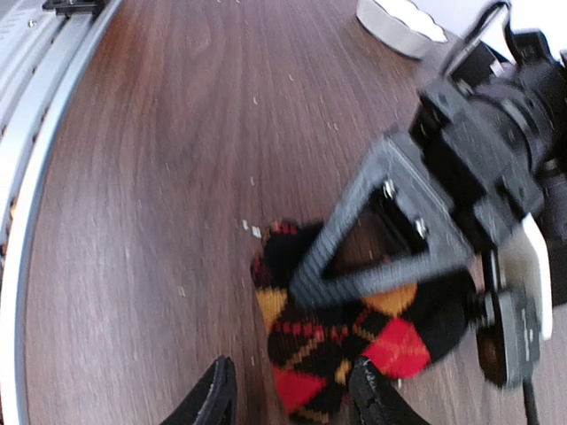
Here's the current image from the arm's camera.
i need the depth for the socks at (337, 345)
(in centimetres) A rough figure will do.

about 12 centimetres

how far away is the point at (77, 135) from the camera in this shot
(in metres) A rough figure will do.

about 0.15 metres

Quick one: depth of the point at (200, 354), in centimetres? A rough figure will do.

about 13 centimetres

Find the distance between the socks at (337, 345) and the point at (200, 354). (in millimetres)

about 63 millimetres

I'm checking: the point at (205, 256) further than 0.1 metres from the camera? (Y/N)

Y

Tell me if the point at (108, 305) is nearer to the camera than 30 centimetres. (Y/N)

Y

